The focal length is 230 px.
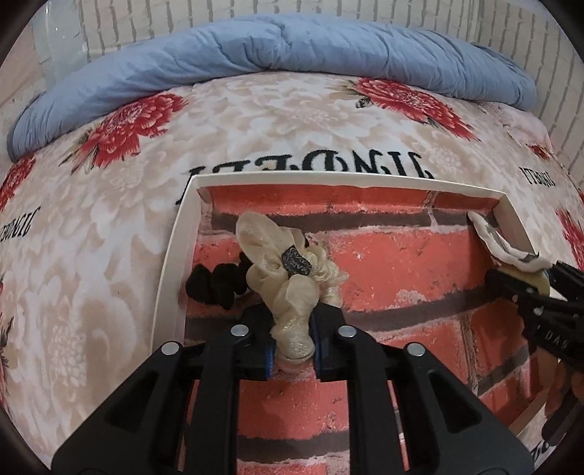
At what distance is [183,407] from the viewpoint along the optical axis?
48 mm

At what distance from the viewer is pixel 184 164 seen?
0.720ft

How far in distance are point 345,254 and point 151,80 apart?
530 mm

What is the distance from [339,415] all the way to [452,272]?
0.462ft

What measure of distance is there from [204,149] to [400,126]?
0.270 metres

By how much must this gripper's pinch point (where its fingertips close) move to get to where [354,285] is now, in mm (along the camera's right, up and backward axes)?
(43, -1, -16)

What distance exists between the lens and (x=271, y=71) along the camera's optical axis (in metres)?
0.410

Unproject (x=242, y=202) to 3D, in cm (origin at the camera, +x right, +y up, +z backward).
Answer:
(-3.9, 2.4, -17.5)

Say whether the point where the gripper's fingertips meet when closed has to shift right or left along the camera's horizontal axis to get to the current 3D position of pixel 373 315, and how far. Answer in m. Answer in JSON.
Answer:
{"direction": "right", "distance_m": 0.054}

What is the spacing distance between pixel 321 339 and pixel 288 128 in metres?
0.247

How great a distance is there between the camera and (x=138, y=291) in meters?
0.137

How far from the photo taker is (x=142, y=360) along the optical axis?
0.358 feet

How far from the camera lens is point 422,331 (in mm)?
127

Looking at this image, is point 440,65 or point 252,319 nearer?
point 252,319

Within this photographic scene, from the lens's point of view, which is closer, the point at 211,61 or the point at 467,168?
the point at 467,168

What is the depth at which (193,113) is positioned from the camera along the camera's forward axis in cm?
29.7

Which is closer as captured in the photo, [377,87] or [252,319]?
[252,319]

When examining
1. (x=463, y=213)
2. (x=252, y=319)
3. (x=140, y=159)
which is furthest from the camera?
(x=140, y=159)

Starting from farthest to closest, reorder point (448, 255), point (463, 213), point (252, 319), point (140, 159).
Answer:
1. point (140, 159)
2. point (463, 213)
3. point (448, 255)
4. point (252, 319)

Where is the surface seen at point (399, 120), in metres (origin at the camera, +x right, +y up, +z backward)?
(0.165, 0.173, -0.289)

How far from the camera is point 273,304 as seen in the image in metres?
0.088

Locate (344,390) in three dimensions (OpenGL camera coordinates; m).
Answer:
(0.030, -0.092, -0.106)

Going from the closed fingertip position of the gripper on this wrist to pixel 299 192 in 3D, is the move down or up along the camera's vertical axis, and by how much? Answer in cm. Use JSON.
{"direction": "up", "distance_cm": 6.6}

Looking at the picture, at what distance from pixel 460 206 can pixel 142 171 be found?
0.357 meters

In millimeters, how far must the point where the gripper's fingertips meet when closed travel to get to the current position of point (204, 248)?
73

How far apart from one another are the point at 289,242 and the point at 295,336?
0.146ft

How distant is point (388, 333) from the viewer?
0.417 ft
